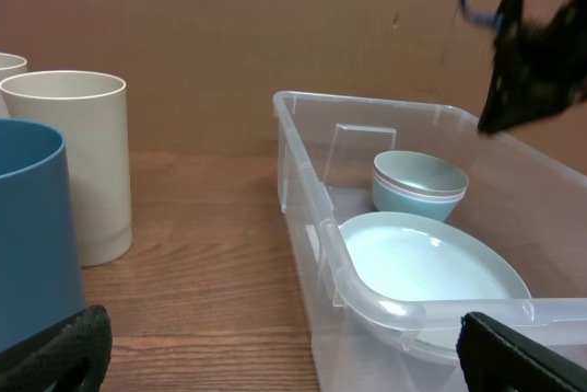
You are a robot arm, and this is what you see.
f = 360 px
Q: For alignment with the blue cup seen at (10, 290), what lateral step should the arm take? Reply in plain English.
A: To be in line with the blue cup seen at (10, 290), the fingertips should slide 15.2 centimetres to the left.
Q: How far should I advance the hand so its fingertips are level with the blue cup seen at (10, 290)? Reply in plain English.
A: The axial distance from the jaws to the blue cup seen at (10, 290) is 8.1 centimetres.
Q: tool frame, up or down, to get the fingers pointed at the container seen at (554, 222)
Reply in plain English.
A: To aim directly at the container seen at (554, 222), the end effector must shift, in its own frame, down.
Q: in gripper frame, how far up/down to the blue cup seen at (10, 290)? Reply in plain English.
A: The TCP, moving up or down in the gripper frame to center on the blue cup seen at (10, 290), needs to go 5.9 centimetres down.
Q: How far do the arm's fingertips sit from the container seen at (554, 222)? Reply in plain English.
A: Distance from the claw tips to the container seen at (554, 222) is estimated at 37.3 centimetres.
